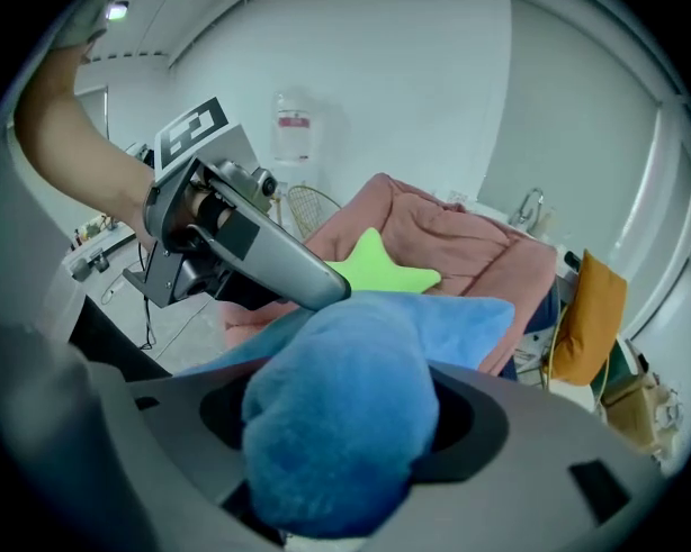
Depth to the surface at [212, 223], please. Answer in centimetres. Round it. 8 centimetres.
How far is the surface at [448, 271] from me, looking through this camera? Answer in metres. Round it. 0.41 metres.
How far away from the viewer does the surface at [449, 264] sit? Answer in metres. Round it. 0.40 metres.
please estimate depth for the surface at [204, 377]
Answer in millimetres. 58 millimetres.
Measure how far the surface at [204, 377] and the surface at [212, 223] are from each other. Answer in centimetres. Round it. 8 centimetres.
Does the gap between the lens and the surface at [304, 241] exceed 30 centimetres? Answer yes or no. Yes.
